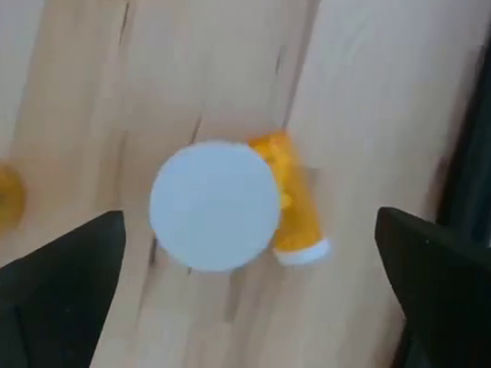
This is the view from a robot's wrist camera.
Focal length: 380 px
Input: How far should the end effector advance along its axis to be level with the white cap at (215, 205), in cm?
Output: 1.4 centimeters
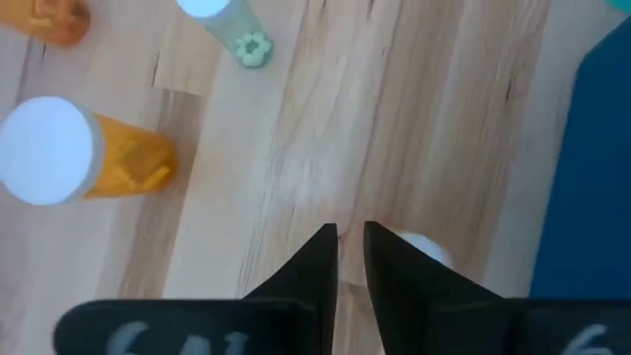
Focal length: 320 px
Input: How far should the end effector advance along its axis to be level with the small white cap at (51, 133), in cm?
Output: 2.5 centimeters
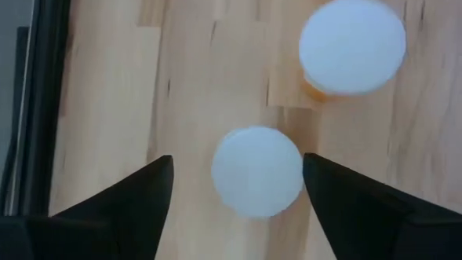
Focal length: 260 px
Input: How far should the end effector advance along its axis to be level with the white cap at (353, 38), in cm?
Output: 2.4 centimeters
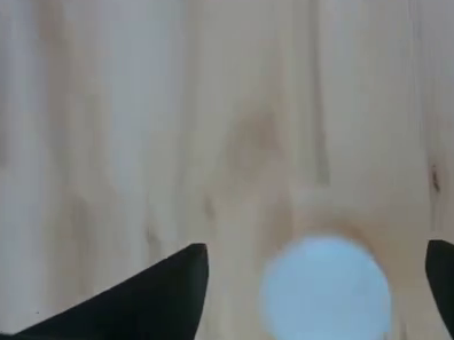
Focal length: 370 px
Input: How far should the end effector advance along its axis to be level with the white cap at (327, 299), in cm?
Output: 7.0 centimeters
